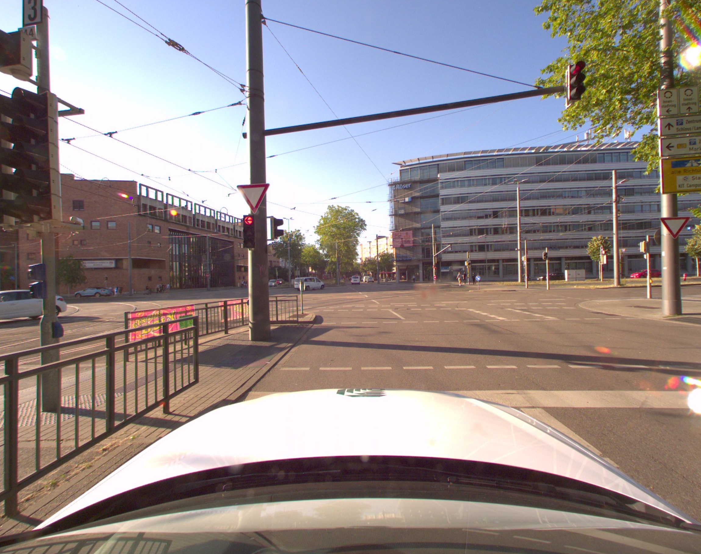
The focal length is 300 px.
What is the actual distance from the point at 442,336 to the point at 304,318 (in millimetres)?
5083

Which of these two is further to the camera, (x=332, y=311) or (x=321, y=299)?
(x=321, y=299)

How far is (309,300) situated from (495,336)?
15.1 m

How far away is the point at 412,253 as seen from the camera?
207 ft

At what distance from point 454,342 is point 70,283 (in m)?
61.6

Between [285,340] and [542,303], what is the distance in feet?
46.1

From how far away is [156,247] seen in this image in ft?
193

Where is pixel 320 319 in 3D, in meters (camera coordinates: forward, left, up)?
(11.17, 1.09, -1.59)

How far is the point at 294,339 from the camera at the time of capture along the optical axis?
759 cm

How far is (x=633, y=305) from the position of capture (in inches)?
505

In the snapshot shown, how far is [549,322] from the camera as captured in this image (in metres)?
9.35

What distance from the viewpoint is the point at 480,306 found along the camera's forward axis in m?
14.6

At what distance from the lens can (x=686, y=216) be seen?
9.79 metres

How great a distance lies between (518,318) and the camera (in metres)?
10.5

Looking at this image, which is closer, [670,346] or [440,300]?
[670,346]

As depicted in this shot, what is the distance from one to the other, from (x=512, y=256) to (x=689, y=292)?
40.6 metres

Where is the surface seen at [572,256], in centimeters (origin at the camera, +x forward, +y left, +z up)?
(5743, -4397, 407)

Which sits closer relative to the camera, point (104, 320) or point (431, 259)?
point (104, 320)

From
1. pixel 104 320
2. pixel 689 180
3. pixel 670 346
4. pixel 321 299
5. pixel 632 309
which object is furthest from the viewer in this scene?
pixel 321 299

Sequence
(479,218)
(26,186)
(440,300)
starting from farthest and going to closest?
(479,218) → (440,300) → (26,186)

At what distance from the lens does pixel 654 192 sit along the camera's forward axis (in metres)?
10.0

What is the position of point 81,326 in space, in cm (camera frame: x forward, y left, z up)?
(1211, 1075, -195)

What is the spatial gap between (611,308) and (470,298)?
7245 mm
